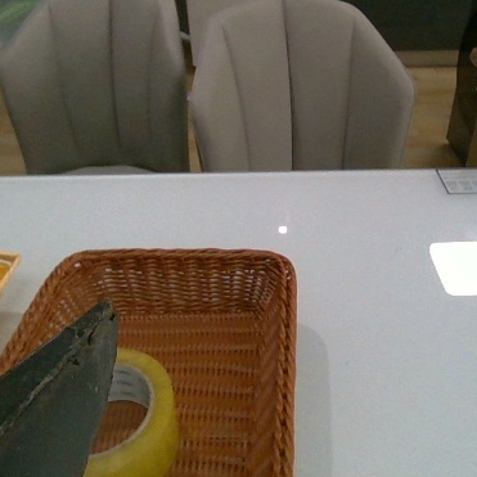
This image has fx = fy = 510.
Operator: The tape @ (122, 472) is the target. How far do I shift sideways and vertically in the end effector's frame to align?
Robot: Left by 0.122 m / down by 0.267 m
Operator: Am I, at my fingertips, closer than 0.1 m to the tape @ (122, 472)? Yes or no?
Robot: No
